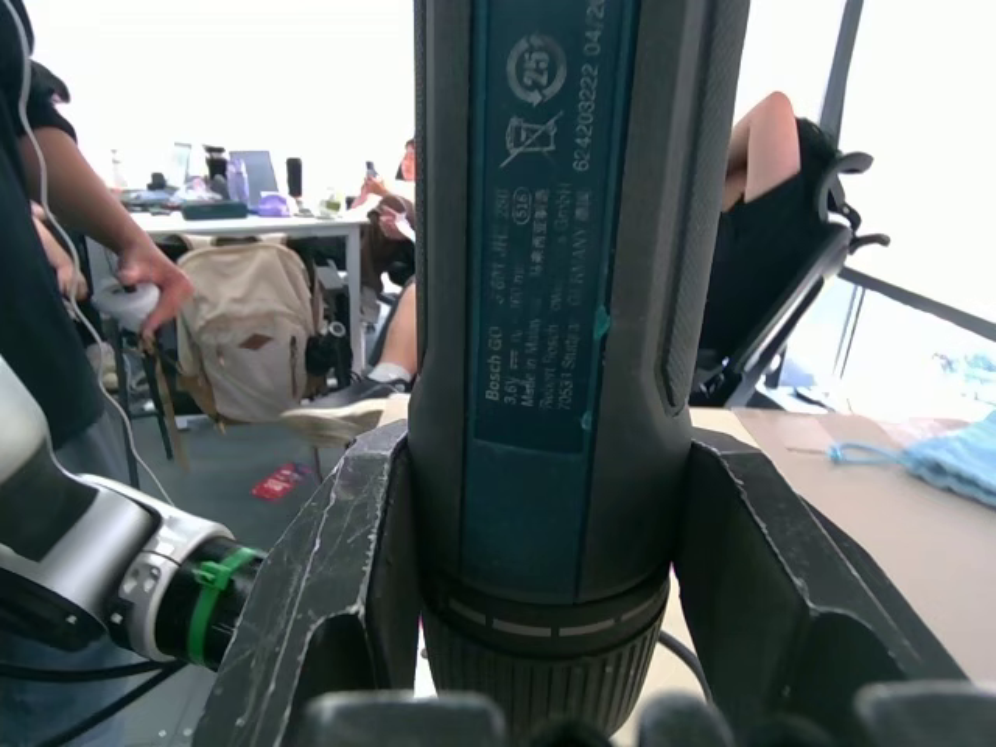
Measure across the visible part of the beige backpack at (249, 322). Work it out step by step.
Actual span ≈ 38.6 cm
Edges: (249, 243), (249, 422)
Span in pixels = 422 - 243 = 179 px
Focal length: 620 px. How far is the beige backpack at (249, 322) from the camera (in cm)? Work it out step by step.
Distance = focal length × actual span / span in pixels = 620 × 38.6 / 179 = 133.7 cm
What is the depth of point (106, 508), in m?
0.281
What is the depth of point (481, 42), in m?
0.059
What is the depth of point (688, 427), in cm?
7.7
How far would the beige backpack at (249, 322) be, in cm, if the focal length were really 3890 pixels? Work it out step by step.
Distance = focal length × actual span / span in pixels = 3890 × 38.6 / 179 = 838.8 cm
